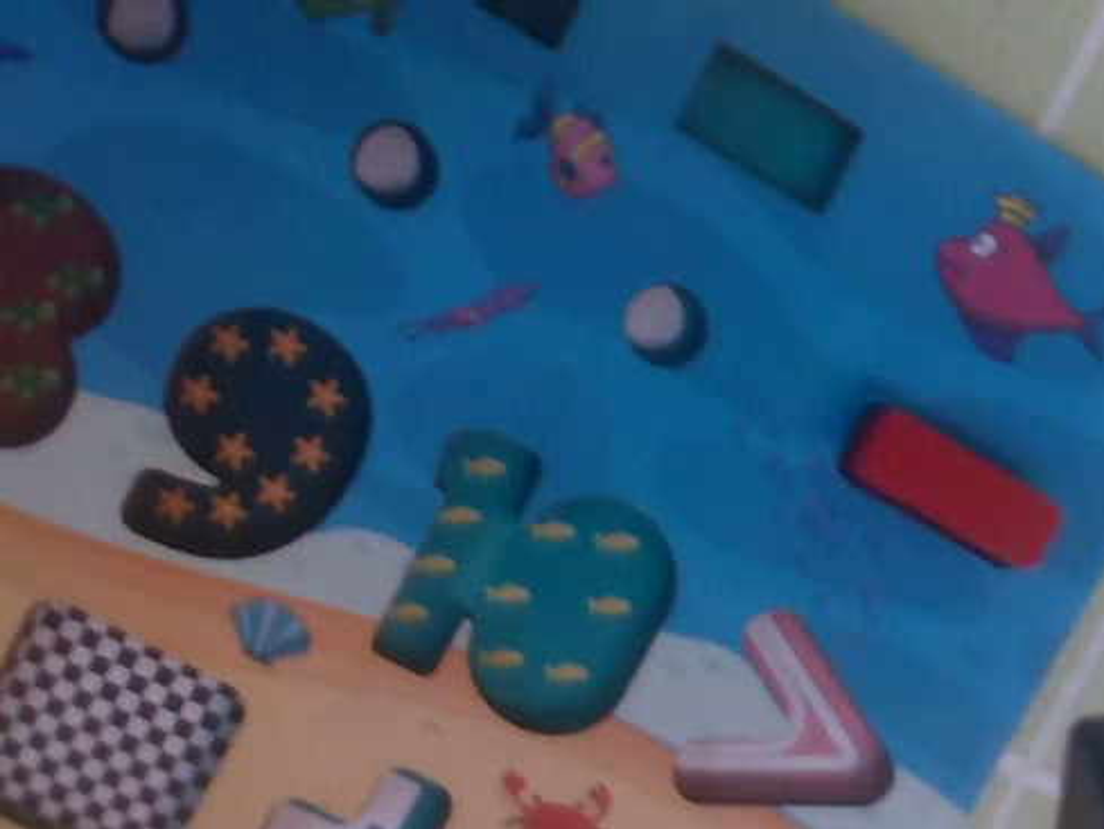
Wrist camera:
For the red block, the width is 1.3cm.
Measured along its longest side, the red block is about 3.7cm.
